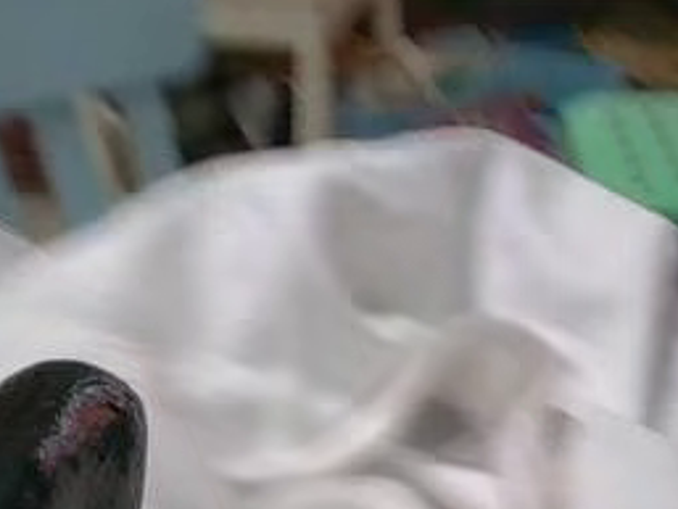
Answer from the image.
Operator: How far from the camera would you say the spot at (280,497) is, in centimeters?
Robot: It's about 24.4 cm away.
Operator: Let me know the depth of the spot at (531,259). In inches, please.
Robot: Roughly 12.5 in from the viewpoint.
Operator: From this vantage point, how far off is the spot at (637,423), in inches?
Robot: The depth is 10.7 in.
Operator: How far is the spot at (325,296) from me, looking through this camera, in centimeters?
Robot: I'd estimate 29.6 cm.
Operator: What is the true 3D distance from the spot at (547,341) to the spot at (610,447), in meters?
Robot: About 0.041 m, straight-line.
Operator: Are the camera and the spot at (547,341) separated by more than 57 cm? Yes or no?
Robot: no
